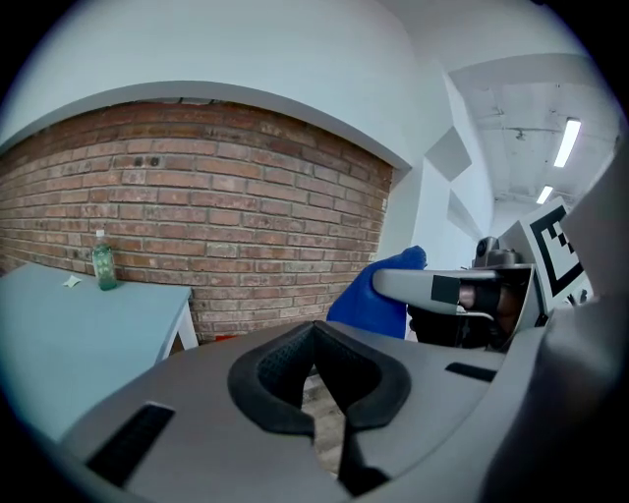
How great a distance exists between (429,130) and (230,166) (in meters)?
0.98

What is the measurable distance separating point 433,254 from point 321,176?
2.754ft

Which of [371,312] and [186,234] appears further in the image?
[186,234]

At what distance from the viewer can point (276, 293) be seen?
0.63m

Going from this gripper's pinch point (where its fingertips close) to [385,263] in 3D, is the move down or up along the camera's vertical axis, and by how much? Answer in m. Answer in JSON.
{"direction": "up", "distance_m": 0.040}

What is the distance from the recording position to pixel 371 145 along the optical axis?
0.55m

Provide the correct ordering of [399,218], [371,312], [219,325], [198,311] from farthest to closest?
[399,218]
[219,325]
[198,311]
[371,312]

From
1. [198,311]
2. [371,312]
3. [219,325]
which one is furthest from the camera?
[219,325]

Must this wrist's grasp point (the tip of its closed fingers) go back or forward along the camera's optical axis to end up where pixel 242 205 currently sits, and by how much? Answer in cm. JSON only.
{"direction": "forward", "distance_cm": 37.8}

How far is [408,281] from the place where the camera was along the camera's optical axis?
0.11 metres

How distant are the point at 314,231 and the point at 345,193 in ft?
0.76

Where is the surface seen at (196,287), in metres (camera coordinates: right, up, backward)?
(-0.460, -0.143, -0.476)

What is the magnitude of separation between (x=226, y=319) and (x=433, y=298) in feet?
2.35

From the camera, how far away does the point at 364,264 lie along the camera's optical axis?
830mm

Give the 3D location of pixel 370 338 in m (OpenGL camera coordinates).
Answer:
(0.031, -0.050, -0.075)

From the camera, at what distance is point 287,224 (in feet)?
1.90

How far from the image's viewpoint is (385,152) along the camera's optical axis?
57.9 centimetres

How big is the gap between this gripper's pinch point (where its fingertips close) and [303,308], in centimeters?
65.9

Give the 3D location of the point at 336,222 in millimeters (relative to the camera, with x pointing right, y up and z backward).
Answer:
(98, 130, -678)

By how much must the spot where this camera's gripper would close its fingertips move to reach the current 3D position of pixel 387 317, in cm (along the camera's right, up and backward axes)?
(6.1, -1.1, -1.7)

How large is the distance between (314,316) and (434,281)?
2.484 feet

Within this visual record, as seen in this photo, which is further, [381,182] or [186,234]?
[381,182]

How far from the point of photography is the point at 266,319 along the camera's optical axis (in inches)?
25.37

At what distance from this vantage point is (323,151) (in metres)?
0.56

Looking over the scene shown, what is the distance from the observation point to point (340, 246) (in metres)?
0.72

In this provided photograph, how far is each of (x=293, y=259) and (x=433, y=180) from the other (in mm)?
875

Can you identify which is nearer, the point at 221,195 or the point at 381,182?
the point at 221,195
